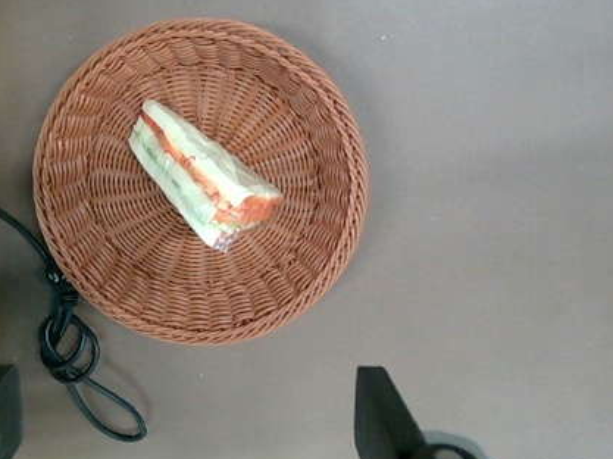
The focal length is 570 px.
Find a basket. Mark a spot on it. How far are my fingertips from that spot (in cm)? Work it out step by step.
Where the fingertips would meet: pixel (192, 375), depth ≈ 16.3 cm
Basket: pixel (228, 75), depth ≈ 51.7 cm
Ahead = object depth − fingertip depth = 51.7 − 16.3 = 35.4 cm
Right of the fingertips ≈ 0.7 cm
Down from the fingertips ≈ -15.8 cm
Total distance = √(ahead² + right² + down²) = √(35.4² + 0.7² + (-15.8)²) = 38.8 cm
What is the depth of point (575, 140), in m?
0.541
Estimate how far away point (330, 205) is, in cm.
52.8
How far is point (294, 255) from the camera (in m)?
0.550
